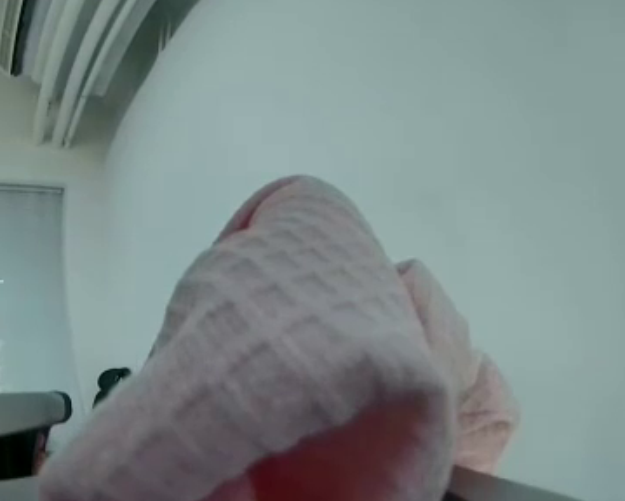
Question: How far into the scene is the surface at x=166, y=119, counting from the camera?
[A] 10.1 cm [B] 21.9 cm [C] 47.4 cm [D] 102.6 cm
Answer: D

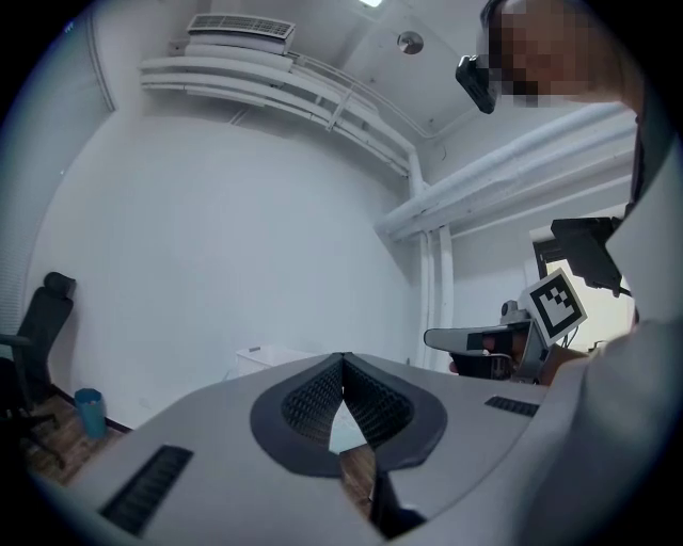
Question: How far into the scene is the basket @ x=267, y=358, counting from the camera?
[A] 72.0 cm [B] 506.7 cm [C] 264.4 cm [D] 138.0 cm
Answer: A

